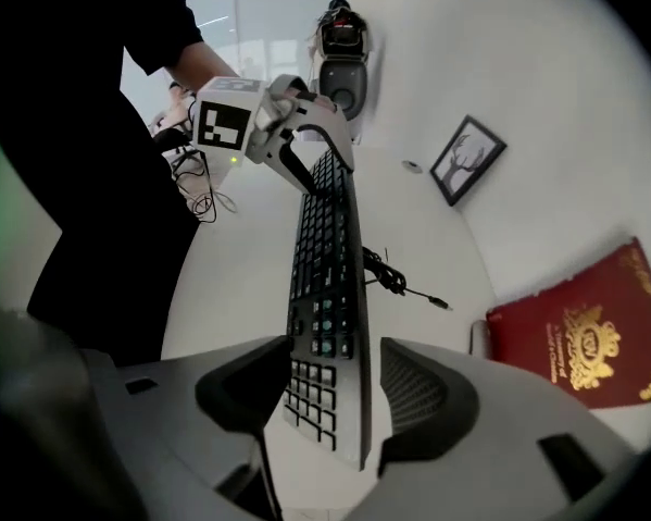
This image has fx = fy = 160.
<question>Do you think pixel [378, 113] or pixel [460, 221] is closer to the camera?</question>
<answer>Pixel [460, 221]</answer>
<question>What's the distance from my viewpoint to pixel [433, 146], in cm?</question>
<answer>~41.6 cm</answer>
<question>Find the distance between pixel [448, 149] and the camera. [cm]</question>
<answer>~33.6 cm</answer>
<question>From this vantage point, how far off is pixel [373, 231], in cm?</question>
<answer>~29.3 cm</answer>
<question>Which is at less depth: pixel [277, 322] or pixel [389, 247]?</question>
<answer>Pixel [277, 322]</answer>
